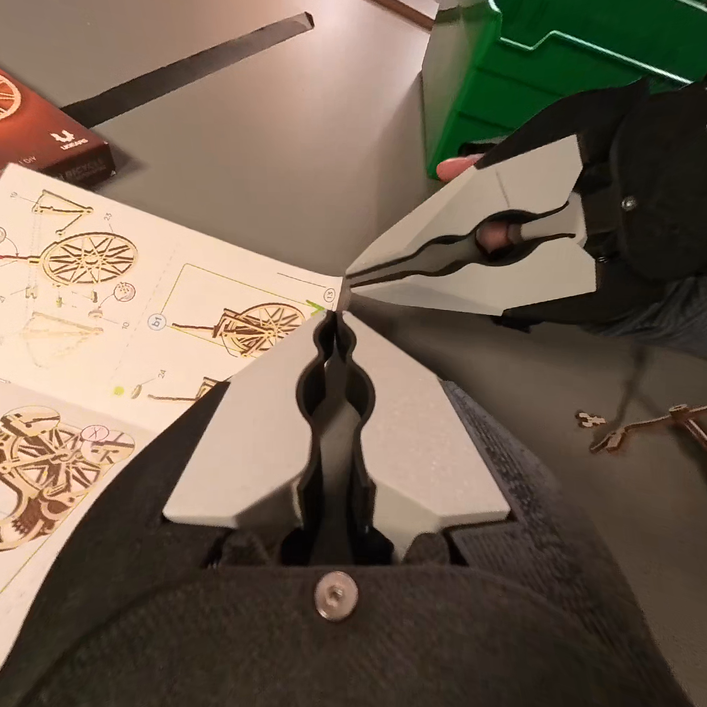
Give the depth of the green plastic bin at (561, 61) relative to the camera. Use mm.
Roughly 206 mm

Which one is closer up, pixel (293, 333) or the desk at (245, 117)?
Pixel (293, 333)

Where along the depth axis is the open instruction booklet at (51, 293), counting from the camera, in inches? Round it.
Roughly 6 in

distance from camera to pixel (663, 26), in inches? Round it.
Roughly 13 in

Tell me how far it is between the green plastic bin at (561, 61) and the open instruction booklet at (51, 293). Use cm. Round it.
Roughly 29 cm

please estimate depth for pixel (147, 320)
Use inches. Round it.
Roughly 6 in

